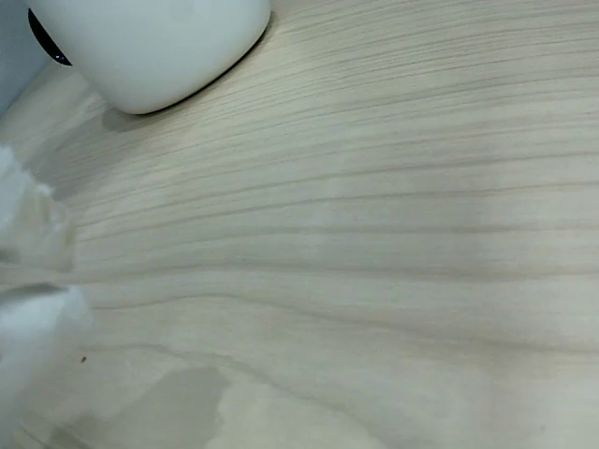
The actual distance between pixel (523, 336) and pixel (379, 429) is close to 2.5 cm.
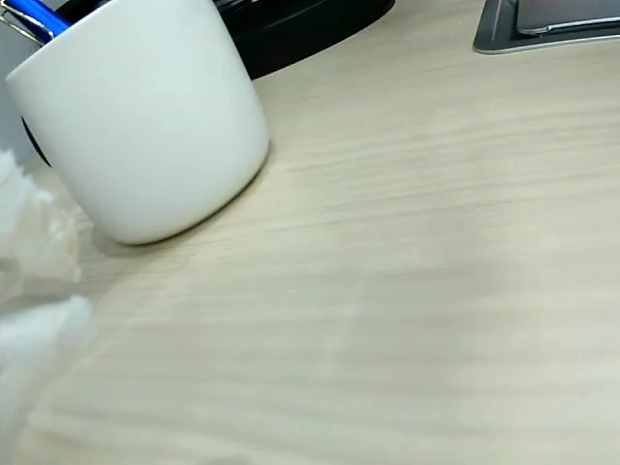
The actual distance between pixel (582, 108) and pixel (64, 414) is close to 18.1 cm.
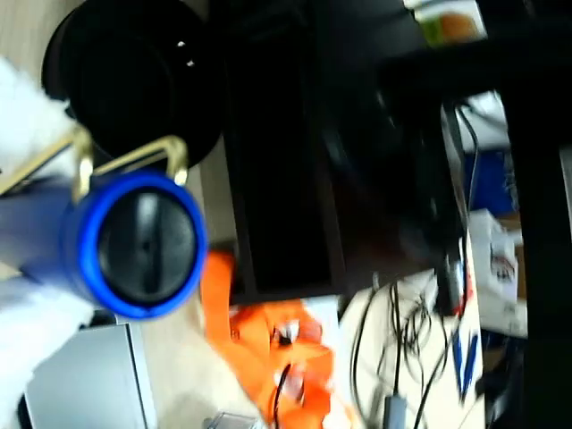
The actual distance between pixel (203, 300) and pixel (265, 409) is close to 11.0 cm.
